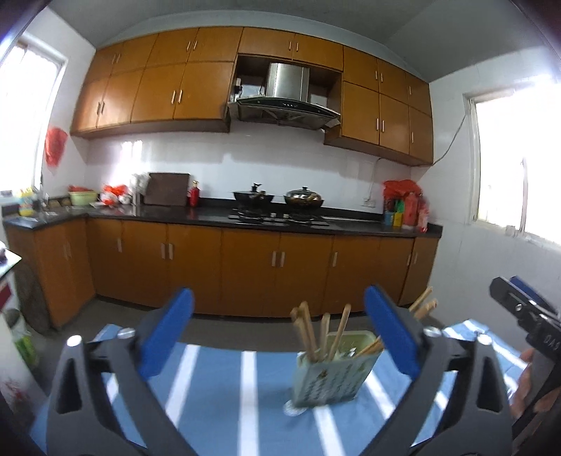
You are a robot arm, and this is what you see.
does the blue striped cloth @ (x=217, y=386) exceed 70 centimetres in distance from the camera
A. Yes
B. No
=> B
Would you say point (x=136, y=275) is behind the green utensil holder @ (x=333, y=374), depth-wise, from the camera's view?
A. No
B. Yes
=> B
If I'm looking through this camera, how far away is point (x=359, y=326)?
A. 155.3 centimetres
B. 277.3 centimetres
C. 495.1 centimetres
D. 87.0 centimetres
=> A
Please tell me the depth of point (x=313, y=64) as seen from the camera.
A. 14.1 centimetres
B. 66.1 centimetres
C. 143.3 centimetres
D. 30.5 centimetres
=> C
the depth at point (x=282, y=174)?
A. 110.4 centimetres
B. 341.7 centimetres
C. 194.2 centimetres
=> C
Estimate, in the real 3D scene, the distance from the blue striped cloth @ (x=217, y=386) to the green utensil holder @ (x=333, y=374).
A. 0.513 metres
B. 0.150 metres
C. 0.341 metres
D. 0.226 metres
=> D
